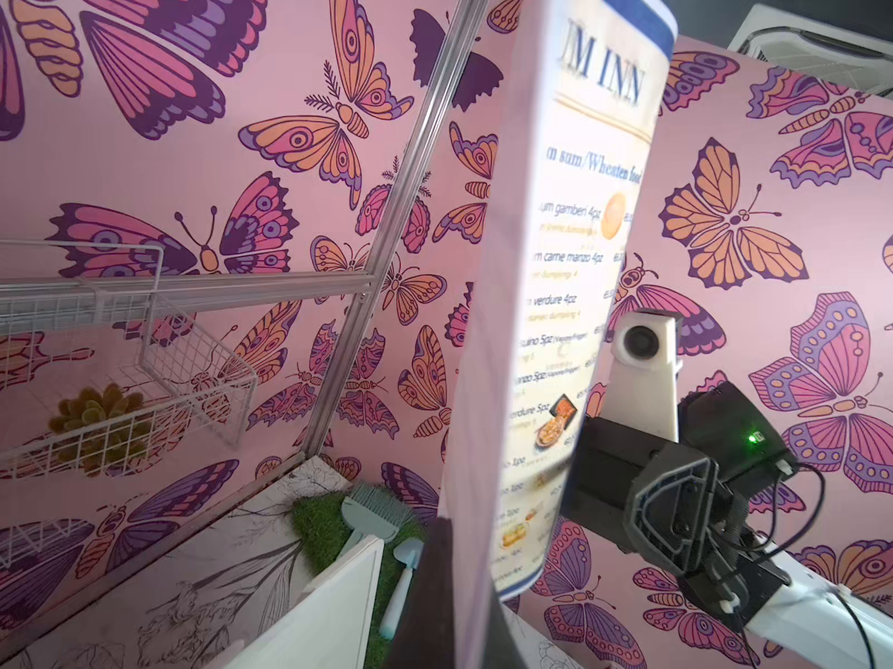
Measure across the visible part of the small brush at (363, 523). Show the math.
Actual size ≈ 10.7 cm
Opposite edges: (341, 506), (387, 541)
Size in pixels = √((387 - 341)² + (541 - 506)²) = 58 px
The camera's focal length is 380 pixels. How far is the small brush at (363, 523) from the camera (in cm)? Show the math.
Depth = focal length × actual size / size in pixels = 380 × 10.7 / 58 = 70.1 cm
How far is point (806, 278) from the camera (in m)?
0.54
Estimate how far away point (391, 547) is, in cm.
69.2
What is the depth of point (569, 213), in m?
0.09
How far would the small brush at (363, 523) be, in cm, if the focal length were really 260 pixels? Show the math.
Depth = focal length × actual size / size in pixels = 260 × 10.7 / 58 = 48.0 cm
